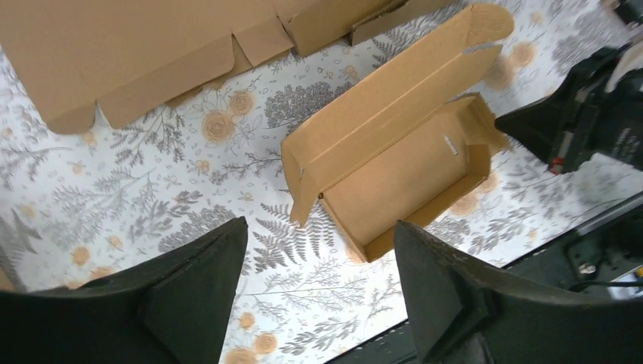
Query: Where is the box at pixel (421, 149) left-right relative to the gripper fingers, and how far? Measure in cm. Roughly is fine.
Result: Something like 13cm to the right.
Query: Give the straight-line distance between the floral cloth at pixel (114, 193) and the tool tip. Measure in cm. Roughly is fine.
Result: Approximately 36cm.
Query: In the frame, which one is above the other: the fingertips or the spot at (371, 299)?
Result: The fingertips appear above the spot at (371, 299) in the frame.
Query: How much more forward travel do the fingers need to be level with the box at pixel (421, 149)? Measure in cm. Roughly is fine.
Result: Roughly 22cm.
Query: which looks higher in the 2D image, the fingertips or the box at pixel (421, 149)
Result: The box at pixel (421, 149) is higher in the 2D image.
